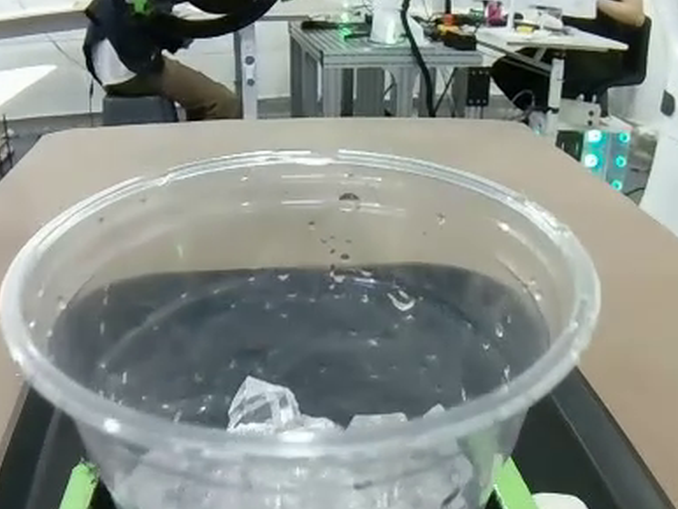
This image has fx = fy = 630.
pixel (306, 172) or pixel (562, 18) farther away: pixel (562, 18)
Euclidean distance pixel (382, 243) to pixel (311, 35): 2.536 m
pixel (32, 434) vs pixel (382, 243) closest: pixel (382, 243)
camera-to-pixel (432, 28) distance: 2.463 m
